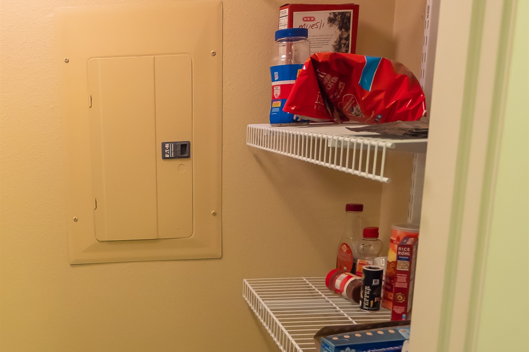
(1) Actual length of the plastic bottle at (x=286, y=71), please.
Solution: About 209 mm.
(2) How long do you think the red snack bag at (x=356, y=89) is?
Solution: About 247 mm.
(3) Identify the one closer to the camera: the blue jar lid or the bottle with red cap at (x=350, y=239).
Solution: The blue jar lid.
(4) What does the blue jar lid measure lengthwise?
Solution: About 69 mm.
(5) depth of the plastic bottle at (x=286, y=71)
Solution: About 1178 mm.
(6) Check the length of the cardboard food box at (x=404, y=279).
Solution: About 159 mm.
